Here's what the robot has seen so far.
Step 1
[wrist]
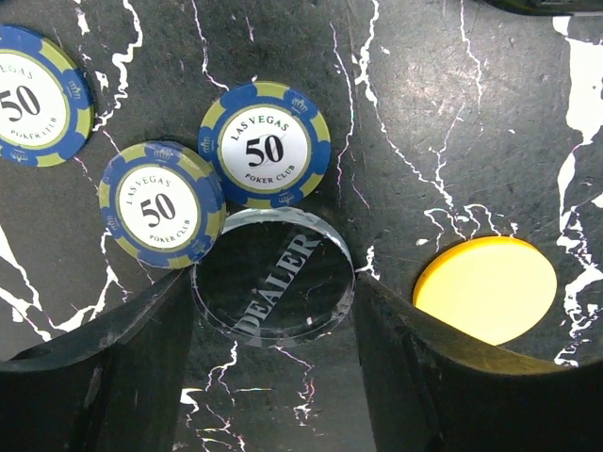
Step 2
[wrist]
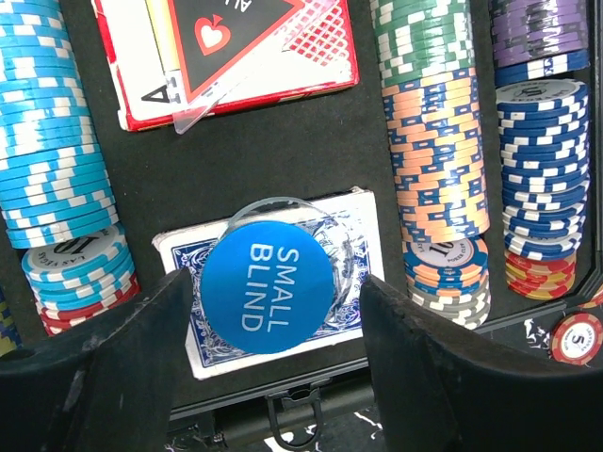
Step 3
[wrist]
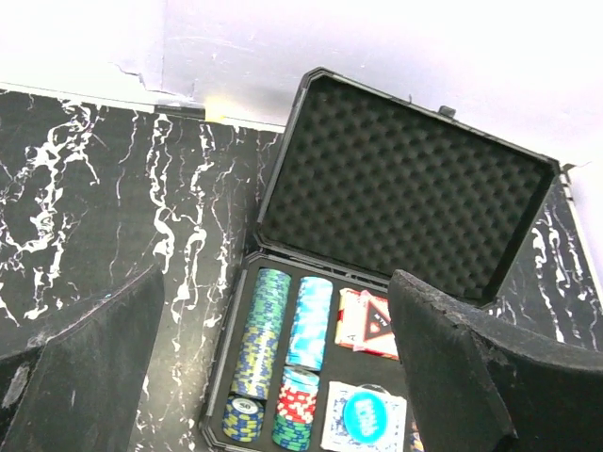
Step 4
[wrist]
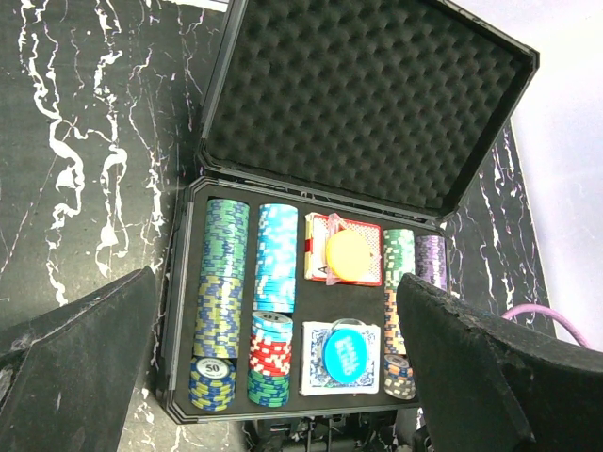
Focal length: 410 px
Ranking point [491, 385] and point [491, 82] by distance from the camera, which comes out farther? point [491, 82]
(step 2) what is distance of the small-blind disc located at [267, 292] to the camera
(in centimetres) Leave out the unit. 15
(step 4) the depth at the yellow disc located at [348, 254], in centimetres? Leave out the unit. 40
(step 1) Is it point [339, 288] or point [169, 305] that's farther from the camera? point [339, 288]
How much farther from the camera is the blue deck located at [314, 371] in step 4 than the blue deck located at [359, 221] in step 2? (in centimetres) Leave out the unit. 21
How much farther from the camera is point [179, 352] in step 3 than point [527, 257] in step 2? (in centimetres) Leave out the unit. 25
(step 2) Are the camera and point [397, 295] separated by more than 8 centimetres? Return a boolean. true
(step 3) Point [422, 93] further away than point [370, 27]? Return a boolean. true
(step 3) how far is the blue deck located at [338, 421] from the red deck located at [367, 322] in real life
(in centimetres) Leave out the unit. 11
